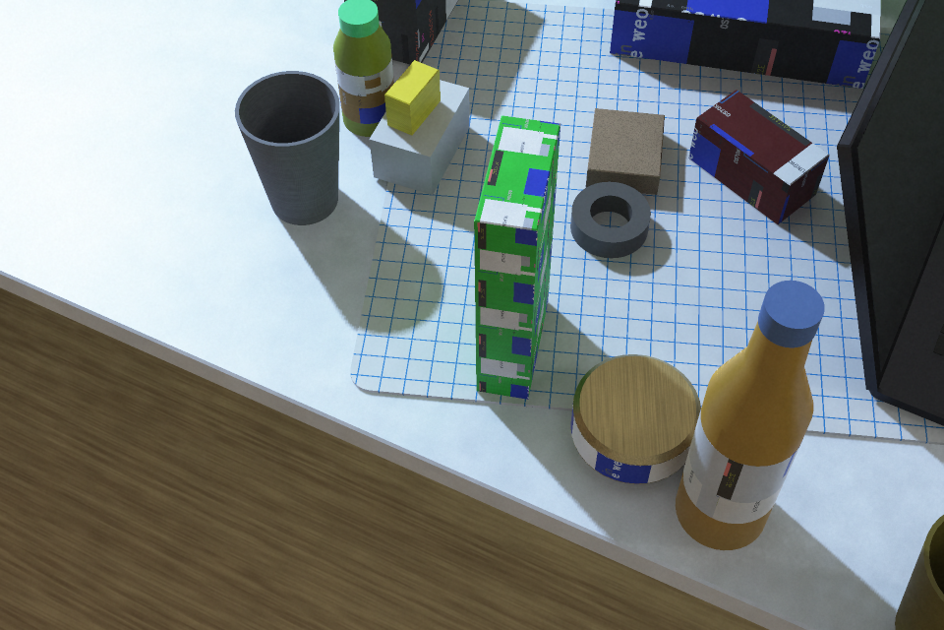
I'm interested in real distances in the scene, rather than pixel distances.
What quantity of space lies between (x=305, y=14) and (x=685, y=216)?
0.40 metres

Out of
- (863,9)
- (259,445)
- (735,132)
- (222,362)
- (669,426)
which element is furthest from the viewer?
(259,445)

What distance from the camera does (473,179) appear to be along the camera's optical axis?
3.135ft

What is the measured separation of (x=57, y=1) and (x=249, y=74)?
0.21 meters

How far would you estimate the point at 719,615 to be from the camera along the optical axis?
1377 millimetres

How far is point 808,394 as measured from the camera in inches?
26.02

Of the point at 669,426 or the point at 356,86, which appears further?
the point at 356,86

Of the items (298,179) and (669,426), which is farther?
(298,179)

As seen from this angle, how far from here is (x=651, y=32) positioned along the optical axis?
3.306ft

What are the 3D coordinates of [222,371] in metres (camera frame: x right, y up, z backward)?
(-0.178, -0.040, -0.859)

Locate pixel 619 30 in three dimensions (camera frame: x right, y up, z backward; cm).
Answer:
(12.4, 24.0, -101.3)

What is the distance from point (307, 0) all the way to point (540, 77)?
0.23 m

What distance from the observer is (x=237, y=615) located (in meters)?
1.38

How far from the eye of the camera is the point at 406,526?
144.5cm

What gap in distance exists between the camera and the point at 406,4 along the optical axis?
38.43 inches

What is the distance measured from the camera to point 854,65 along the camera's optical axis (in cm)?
99.0

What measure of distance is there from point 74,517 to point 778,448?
103.9cm
